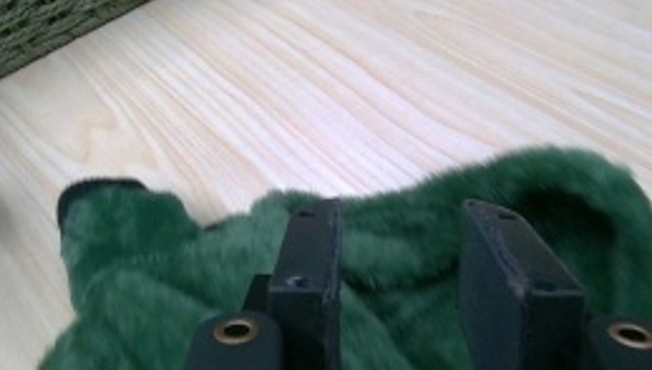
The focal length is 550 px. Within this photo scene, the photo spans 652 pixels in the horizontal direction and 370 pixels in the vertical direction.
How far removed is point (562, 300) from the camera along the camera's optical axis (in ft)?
0.230

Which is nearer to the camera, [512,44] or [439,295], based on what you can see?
[439,295]

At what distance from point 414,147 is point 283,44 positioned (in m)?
0.104

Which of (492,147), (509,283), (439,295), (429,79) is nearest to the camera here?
(509,283)

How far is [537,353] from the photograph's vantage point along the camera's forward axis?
71 mm

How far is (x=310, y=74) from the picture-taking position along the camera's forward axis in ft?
0.928

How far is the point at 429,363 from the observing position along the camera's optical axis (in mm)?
168

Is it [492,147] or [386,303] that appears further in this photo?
[492,147]

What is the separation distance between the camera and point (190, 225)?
0.691ft

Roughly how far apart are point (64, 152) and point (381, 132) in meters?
0.154

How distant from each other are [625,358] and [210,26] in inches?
11.74

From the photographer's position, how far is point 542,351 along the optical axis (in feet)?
0.234

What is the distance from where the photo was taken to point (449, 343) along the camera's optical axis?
0.171 meters

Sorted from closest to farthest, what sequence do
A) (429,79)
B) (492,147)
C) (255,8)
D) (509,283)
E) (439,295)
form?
1. (509,283)
2. (439,295)
3. (492,147)
4. (429,79)
5. (255,8)

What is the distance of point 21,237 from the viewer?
0.242m

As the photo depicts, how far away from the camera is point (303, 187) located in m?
0.238

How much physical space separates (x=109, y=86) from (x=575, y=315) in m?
0.280

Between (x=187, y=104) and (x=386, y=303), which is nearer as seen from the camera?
(x=386, y=303)

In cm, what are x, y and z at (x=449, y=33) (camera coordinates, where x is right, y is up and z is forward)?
(6.5, 7.9, 28.9)

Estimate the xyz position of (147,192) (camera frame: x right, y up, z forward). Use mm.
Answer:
(-67, -3, 210)

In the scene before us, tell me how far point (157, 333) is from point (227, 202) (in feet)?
0.257

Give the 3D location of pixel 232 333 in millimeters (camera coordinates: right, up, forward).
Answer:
(-12, -19, 70)

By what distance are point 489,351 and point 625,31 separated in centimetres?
25.1
